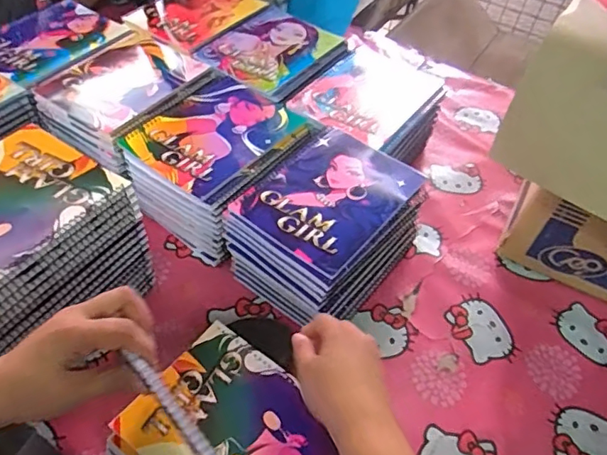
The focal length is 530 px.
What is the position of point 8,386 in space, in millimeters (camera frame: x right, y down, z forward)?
(-200, 108, 351)

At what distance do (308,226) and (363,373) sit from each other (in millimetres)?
213

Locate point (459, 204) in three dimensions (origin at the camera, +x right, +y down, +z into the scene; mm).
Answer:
(230, -34, 782)

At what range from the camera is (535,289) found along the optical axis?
0.690 m

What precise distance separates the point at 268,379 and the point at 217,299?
15.0 cm

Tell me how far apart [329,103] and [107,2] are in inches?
25.13

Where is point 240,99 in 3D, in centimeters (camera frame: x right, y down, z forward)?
(-8.6, -17.5, 71.8)

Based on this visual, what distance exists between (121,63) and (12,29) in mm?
195

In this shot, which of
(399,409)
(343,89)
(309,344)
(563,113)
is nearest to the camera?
(309,344)

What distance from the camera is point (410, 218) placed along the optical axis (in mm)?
641

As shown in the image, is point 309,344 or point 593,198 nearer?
point 309,344

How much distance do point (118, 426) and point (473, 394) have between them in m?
0.375

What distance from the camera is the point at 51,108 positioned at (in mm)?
684

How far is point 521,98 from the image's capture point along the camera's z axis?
0.529 meters

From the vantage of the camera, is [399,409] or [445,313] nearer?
[399,409]

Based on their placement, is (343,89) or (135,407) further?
(343,89)

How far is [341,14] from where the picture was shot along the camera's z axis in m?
1.070

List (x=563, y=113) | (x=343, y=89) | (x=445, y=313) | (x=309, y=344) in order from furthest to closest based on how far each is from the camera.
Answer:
(x=343, y=89) → (x=445, y=313) → (x=563, y=113) → (x=309, y=344)

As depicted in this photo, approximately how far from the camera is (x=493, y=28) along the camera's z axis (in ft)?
5.605

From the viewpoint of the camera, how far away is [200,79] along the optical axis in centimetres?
74.3

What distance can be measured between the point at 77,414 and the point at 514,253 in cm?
56.0

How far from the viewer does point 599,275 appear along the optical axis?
654 millimetres

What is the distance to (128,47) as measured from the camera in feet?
2.524
